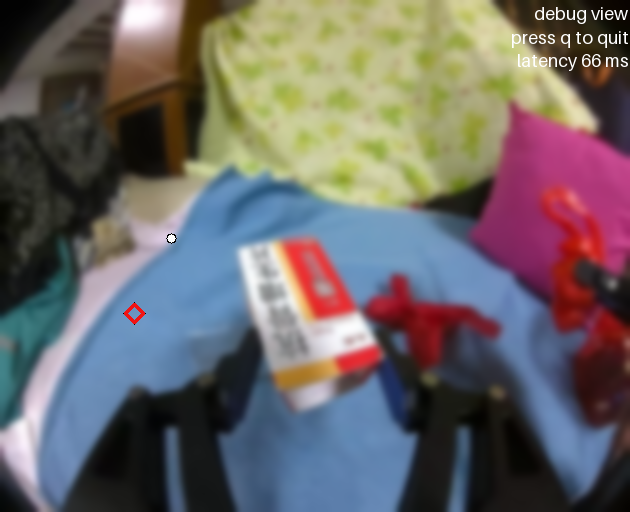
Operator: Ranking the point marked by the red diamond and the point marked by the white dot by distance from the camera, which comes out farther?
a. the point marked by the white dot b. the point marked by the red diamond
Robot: a. the point marked by the white dot
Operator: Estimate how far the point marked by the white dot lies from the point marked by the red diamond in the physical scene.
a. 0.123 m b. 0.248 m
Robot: b. 0.248 m
